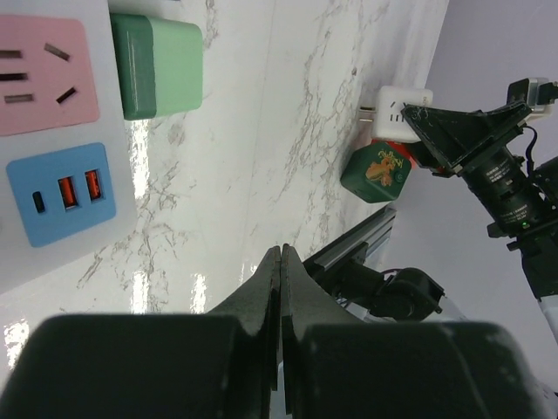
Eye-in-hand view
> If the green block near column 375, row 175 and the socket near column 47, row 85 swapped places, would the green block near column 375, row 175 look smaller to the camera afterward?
no
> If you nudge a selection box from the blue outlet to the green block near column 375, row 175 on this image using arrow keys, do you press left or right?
right
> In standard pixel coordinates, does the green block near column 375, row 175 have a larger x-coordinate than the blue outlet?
yes
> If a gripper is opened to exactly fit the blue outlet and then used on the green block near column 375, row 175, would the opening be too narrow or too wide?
too narrow
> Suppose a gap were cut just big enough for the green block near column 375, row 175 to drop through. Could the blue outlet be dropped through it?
yes
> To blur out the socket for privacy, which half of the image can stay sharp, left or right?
right
